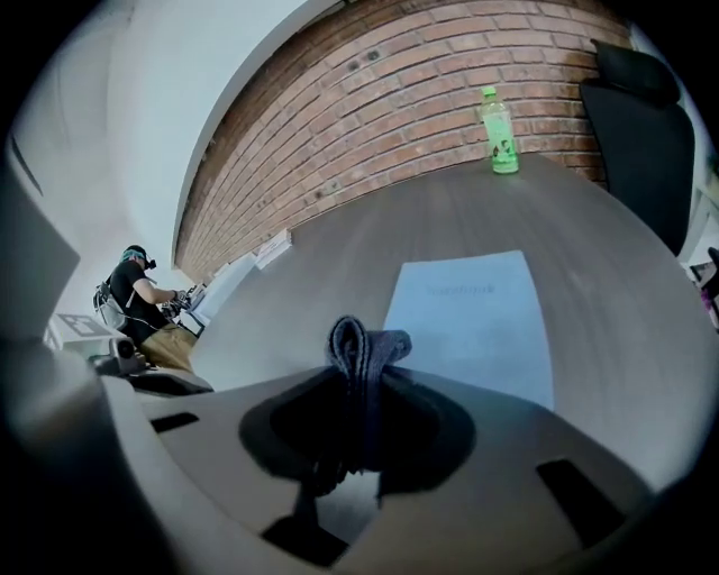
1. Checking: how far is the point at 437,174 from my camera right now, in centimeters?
45.6 cm
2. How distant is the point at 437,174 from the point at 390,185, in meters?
0.179 m
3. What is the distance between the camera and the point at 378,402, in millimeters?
89 mm
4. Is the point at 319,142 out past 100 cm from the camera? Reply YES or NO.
NO
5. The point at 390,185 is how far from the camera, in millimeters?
573 mm
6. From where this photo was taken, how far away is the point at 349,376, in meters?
0.087 m
